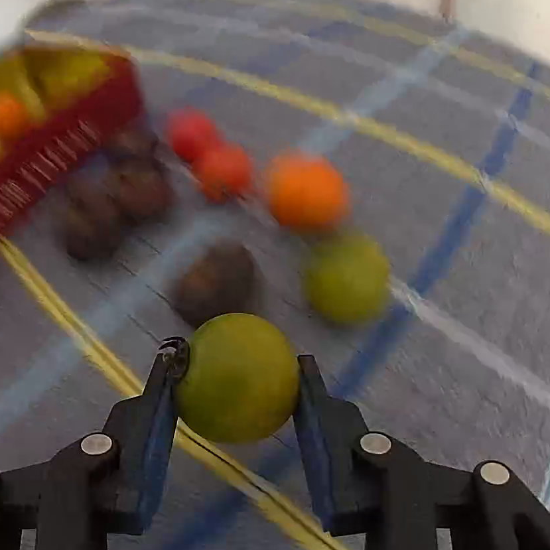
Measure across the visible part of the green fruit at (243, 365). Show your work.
Physical size ≈ 3.6 cm
Edges: (225, 444), (256, 316)
Apparent size = √((256 - 225)² + (444 - 316)²) = 132 px
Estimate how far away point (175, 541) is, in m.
0.113
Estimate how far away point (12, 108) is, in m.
0.282
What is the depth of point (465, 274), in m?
0.178
